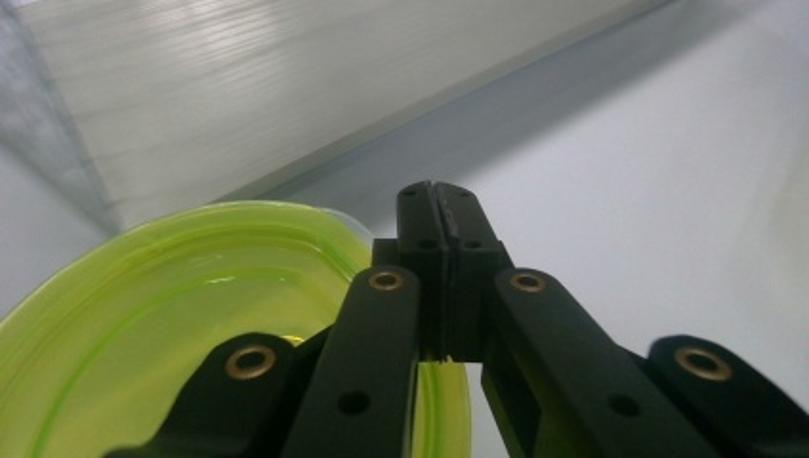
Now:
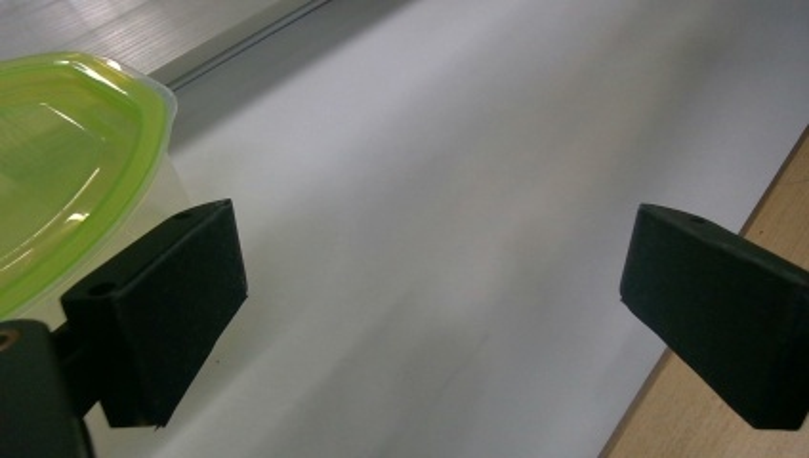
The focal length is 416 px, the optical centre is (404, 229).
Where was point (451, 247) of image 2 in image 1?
out of view
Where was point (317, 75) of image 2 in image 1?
[485, 189]
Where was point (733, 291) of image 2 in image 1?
on the gripper
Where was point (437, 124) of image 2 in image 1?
[618, 300]
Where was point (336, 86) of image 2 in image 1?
[507, 212]
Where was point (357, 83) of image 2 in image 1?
[530, 213]
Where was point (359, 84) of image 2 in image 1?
[532, 217]
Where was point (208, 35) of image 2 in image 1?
[374, 111]
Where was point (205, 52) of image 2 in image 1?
[367, 131]
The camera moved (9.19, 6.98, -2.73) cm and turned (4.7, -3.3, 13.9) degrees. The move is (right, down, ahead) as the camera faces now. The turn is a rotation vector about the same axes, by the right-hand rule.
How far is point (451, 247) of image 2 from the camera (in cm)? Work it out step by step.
Same point in image 1: out of view, so can't triangulate
Depth: about 15.9 cm
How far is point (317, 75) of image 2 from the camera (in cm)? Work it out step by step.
Same point in image 1: (485, 189)
Lens distortion: small
With the camera's turn undone = (485, 189) rotated by (-4.7, 3.3, -13.9) degrees = (501, 201)
Parallax in x = 501 - 317 = 184 px
Pixels from centre = 501 - 404 = 97 px
Depth = (focal length * move right - pixels from centre * move ahead) / parallax = (416 * 9.19 - 97 * (-2.73)) / 184 = (3823.04 - (-264.81)) / 184 = 4087.85 / 184 = 22.2 cm
